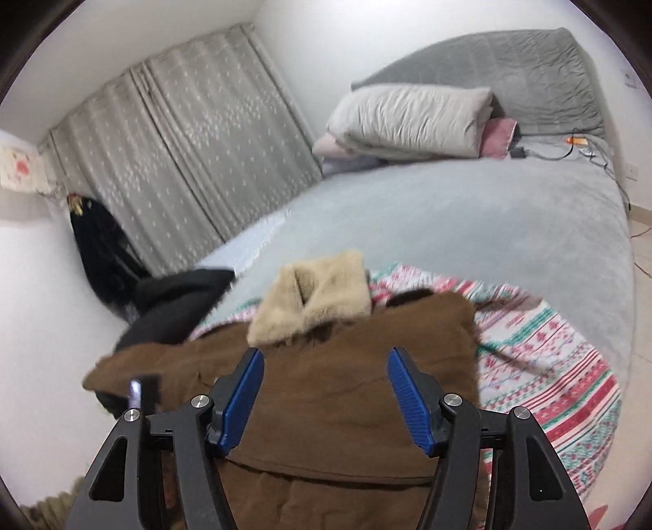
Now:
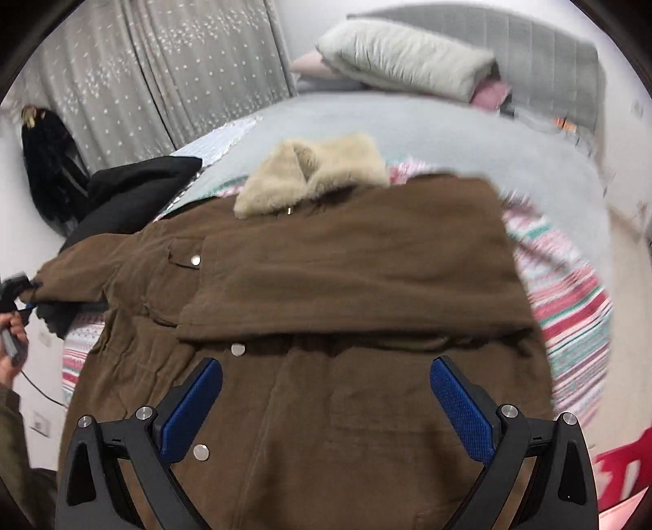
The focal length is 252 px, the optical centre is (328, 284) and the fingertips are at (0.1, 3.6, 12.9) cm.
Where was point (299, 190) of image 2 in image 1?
[293, 323]
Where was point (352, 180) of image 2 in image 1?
[330, 317]
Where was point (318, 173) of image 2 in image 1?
[308, 305]
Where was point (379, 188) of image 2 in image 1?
[357, 321]
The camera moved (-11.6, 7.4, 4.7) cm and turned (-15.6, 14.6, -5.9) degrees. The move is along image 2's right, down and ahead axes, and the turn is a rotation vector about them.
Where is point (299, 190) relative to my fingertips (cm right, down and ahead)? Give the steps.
Same point in image 1: (293, 323)
Lens distortion: small
Without the rotation = (293, 323) rotated by (15.6, -14.6, 5.9) degrees = (223, 246)
Parallax in x = 223 - 299 = -76 px
Pixels from centre = 223 - 328 = -105 px
Depth = (focal length · move right - pixels from centre · move ahead) / parallax = (252 · (-11.6) - (-105) · 4.7) / (-76) = (-2923.2 - (-493.5)) / (-76) = -2429.7 / (-76) = 32.0 cm
Right of the camera ≈ -3.8 cm
Down from the camera ≈ -12.6 cm
From the fingertips = (right, down, depth) - fingertips = (-3.8, -12.6, 32.0) - (0.1, 3.6, 12.9) = (-3.9, -16.2, 19.1) cm
If I closed now, would that point be between the fingertips? no
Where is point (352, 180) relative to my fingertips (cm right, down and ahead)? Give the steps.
Same point in image 1: (330, 317)
Lens distortion: small
Without the rotation = (330, 317) rotated by (15.6, -14.6, 5.9) degrees = (264, 244)
Parallax in x = 264 - 352 = -88 px
Pixels from centre = 264 - 328 = -64 px
Depth = (focal length · move right - pixels from centre · move ahead) / parallax = (252 · (-11.6) - (-64) · 4.7) / (-88) = (-2923.2 - (-300.8)) / (-88) = -2622.4 / (-88) = 29.8 cm
Right of the camera ≈ 3.0 cm
Down from the camera ≈ -13.0 cm
From the fingertips = (right, down, depth) - fingertips = (3.0, -13.0, 29.8) - (0.1, 3.6, 12.9) = (2.9, -16.6, 16.9) cm
If I closed now, would that point be between the fingertips? no
